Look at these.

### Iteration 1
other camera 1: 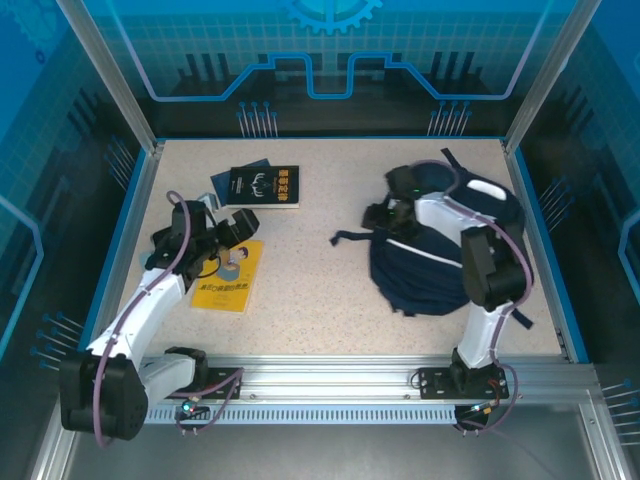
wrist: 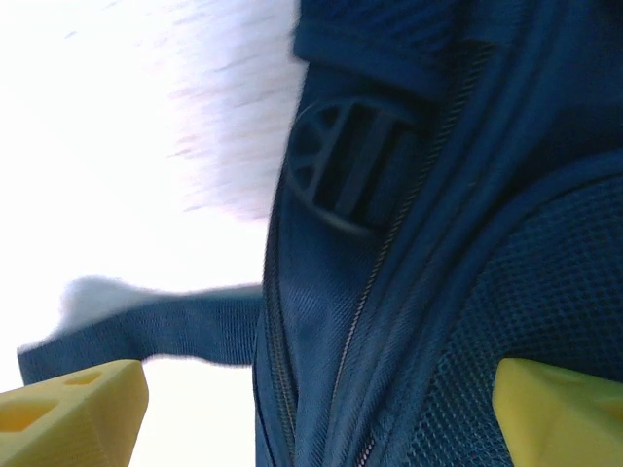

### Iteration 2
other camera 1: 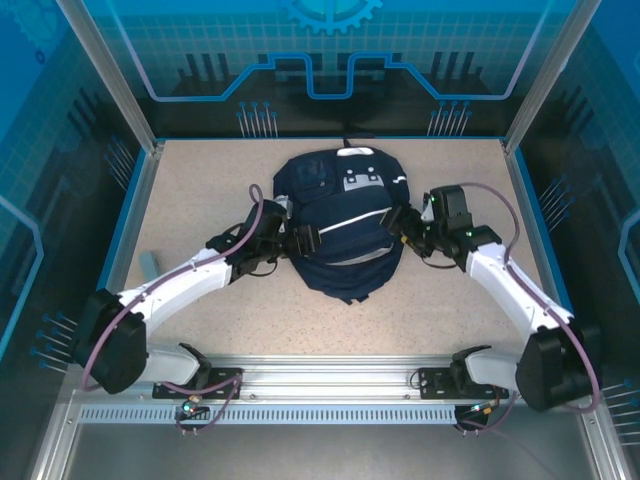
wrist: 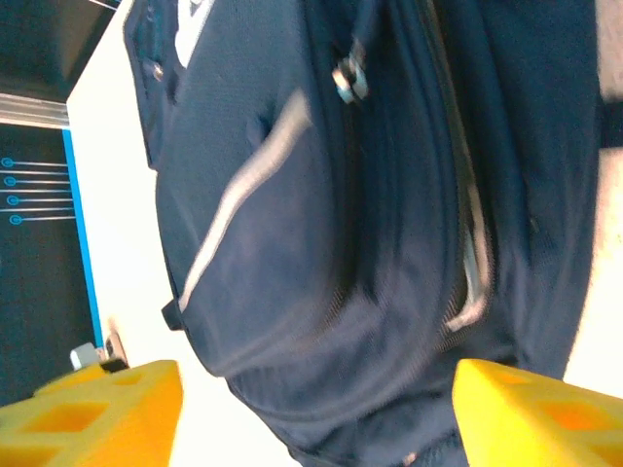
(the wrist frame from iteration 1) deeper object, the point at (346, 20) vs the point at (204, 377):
The point at (204, 377).
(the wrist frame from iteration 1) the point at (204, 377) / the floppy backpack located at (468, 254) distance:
4.4 inches.
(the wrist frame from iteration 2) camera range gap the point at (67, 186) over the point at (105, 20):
7.4 inches.
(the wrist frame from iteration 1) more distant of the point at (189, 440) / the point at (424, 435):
The point at (189, 440).
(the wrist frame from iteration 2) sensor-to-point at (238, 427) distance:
15.6 inches.
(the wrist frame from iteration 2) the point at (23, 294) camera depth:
26.4 inches.
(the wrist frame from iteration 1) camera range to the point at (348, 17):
3.9 inches.
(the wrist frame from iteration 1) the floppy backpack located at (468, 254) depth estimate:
3.4 inches.
